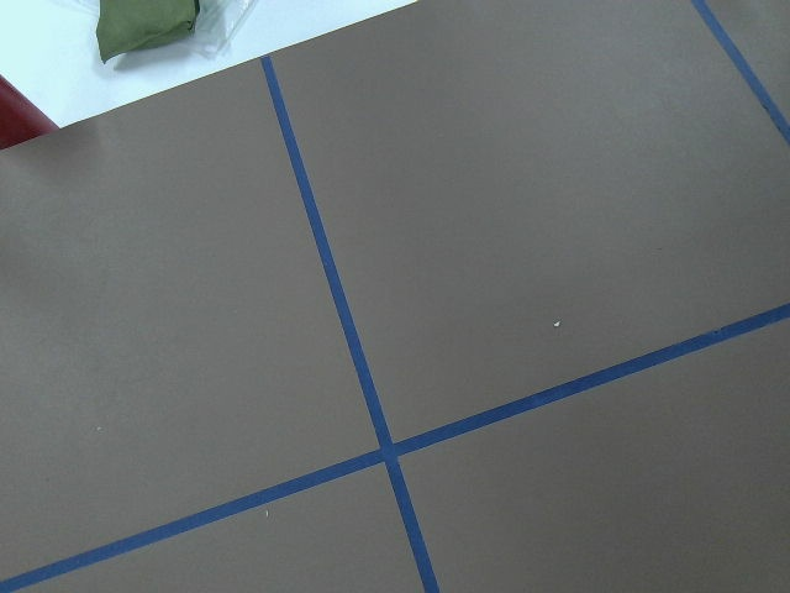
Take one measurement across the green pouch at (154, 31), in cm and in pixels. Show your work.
Physical size ≈ 12.2 cm
Endpoints: (95, 31), (194, 31)
Size in the image = 194 − 95 = 99 px
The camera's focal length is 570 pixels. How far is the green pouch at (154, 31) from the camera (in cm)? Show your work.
Depth = focal length × physical size ÷ size in the image = 570 × 12.2 ÷ 99 = 70.2 cm
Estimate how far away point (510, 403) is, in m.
0.434
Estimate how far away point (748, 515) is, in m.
0.393
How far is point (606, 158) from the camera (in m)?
0.489
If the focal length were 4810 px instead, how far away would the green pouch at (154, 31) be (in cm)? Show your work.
Depth = focal length × physical size ÷ size in the image = 4810 × 12.2 ÷ 99 = 592.7 cm
